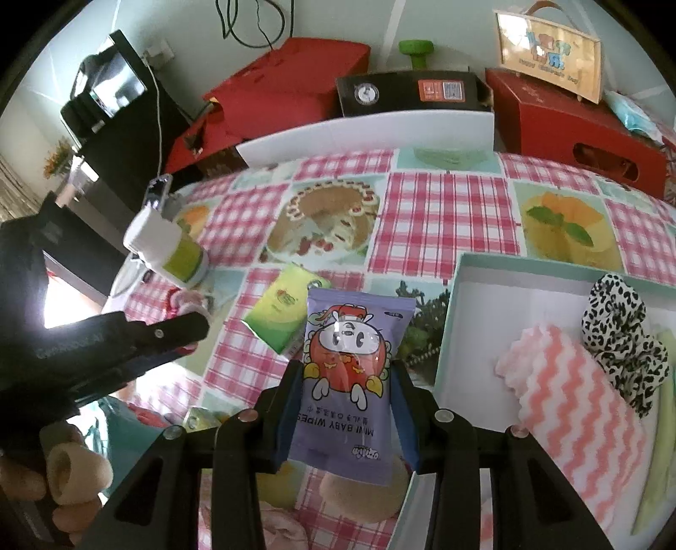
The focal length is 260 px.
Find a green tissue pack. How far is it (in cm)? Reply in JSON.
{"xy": [283, 313], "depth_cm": 18.0}
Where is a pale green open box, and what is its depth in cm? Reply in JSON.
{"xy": [447, 339], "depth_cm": 14.3}
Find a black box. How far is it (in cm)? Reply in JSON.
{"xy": [410, 92], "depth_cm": 23.8}
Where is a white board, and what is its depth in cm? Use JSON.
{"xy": [363, 130], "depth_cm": 29.5}
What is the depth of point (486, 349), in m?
0.144
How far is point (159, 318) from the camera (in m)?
0.269
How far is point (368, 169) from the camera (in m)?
0.261
